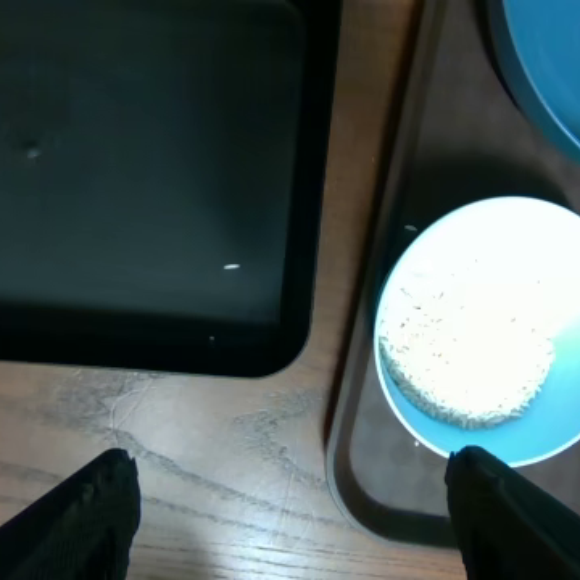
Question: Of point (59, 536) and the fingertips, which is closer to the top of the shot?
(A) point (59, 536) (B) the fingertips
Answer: (B) the fingertips

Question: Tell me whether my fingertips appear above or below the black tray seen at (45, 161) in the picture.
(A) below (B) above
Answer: (A) below

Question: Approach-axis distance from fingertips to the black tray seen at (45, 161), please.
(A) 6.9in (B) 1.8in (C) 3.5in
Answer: (A) 6.9in

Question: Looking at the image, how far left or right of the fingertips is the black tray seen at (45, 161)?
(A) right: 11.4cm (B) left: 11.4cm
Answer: (B) left: 11.4cm

